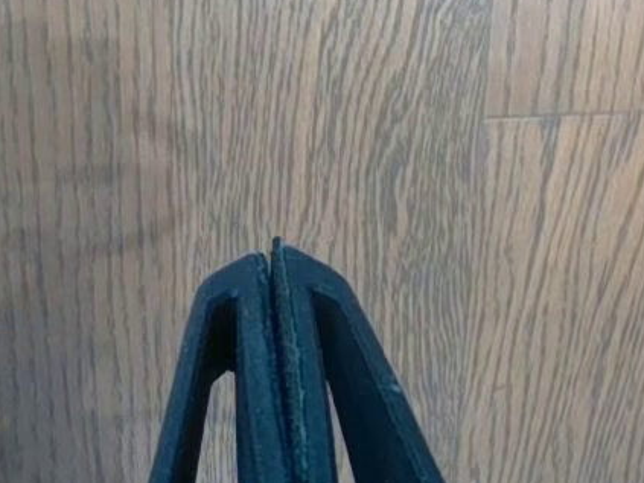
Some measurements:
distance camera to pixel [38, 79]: 15.3 in.
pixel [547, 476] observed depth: 19.0 in.
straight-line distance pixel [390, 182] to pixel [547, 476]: 6.7 in.
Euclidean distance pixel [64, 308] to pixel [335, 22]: 6.6 in.
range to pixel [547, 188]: 17.1 in.
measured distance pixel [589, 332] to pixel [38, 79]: 10.5 in.
